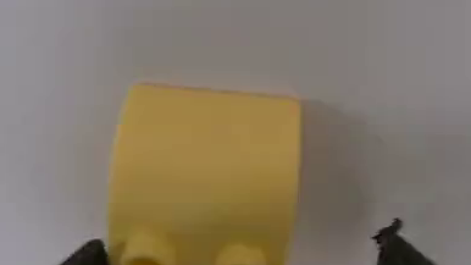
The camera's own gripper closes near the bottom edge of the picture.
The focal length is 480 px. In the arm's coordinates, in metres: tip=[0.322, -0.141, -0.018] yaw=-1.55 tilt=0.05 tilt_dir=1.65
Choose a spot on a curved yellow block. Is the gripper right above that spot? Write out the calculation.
Curved yellow block: pixel (208, 159)
Spot straight below the gripper: (243, 263)
Offset right in the image ≈ -0.005 m
Offset up in the image ≈ 0.026 m
Image right, in the arm's axes = (cos(yaw), sin(yaw)) = (cos(-1.55), sin(-1.55)) = (0.021, -1.000)
Image up, in the arm's axes = (-sin(yaw), cos(yaw)) = (1.000, 0.021)
Move = offset right × image right + offset up × image up = -0.005 × (0.021, -1.000) + 0.026 × (1.000, 0.021) = (0.026, 0.006) m
New position = tip + move = (0.322, -0.141) + (0.026, 0.006) = (0.348, -0.135) m
Length of the move = √(0.026² + 0.006²) = 0.027 m
Lined up (within 0.02 m)? 0.027 ≥ 0.02, so no
